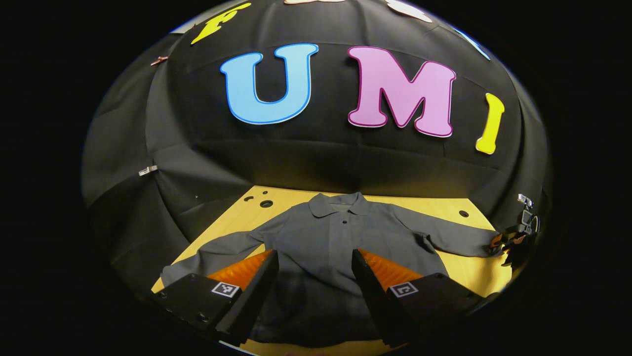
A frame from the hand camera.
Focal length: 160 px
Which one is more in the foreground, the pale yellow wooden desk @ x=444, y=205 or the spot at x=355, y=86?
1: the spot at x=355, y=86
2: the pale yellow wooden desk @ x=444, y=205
1
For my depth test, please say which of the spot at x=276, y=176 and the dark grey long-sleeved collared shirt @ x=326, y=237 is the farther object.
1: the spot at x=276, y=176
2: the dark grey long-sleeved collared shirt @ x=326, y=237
1
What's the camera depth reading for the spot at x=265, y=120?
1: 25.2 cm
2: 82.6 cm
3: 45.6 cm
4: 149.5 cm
3
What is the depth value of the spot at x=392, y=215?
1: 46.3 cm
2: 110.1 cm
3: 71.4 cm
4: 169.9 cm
1
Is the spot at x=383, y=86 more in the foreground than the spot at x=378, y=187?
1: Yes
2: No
1
